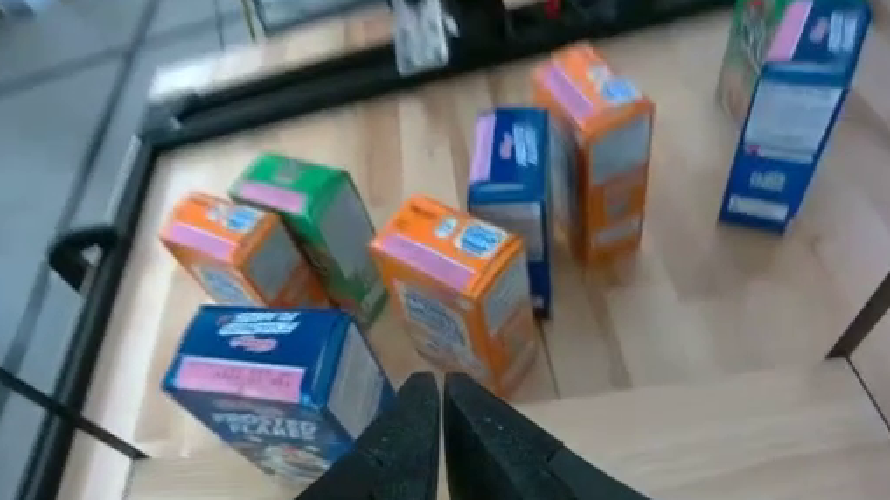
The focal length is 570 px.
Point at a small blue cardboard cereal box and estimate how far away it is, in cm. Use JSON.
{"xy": [275, 376], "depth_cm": 21.1}
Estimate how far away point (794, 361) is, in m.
0.33
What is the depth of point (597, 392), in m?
0.34
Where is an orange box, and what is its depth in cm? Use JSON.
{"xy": [450, 259], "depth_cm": 27.8}
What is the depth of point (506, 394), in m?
0.35
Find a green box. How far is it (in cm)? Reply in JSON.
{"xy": [303, 189], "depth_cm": 33.5}
